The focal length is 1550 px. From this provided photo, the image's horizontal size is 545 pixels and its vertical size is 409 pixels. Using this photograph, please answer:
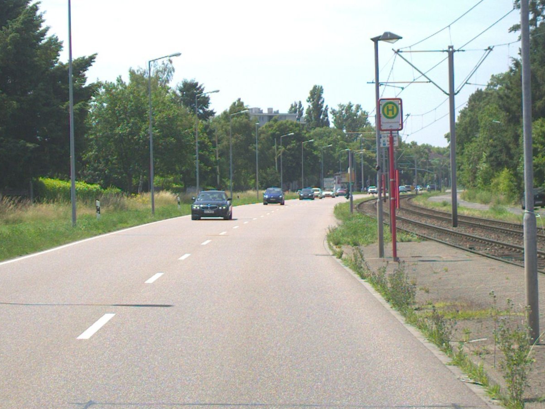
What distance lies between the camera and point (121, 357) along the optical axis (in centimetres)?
1400

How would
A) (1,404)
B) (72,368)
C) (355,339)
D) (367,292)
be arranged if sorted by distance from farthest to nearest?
1. (367,292)
2. (355,339)
3. (72,368)
4. (1,404)

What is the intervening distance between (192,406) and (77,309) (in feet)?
28.0

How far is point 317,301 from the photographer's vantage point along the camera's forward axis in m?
20.8

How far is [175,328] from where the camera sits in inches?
662

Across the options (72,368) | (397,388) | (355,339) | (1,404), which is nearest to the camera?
(1,404)

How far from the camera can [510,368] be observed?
41.9 ft

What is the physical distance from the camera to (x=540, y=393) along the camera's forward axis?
10684 mm

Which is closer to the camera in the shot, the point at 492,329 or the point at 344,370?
the point at 344,370

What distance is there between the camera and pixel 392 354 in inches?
573

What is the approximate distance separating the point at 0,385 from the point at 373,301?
9725mm

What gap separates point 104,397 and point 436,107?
1208 inches

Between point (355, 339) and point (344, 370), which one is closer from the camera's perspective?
point (344, 370)

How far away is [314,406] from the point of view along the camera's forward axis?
1106 centimetres

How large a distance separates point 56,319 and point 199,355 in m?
3.98

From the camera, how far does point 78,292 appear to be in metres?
22.1

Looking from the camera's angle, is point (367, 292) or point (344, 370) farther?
point (367, 292)

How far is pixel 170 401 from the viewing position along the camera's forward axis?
1123cm

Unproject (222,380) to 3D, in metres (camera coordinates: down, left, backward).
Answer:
(1.41, 0.40, -12.51)

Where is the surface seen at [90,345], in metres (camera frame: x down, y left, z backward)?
(1.36, 1.76, -14.96)

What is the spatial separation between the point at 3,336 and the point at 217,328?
8.00 feet

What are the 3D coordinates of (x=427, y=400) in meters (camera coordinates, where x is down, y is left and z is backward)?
(1.45, -1.15, -11.54)

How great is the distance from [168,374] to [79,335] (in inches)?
139
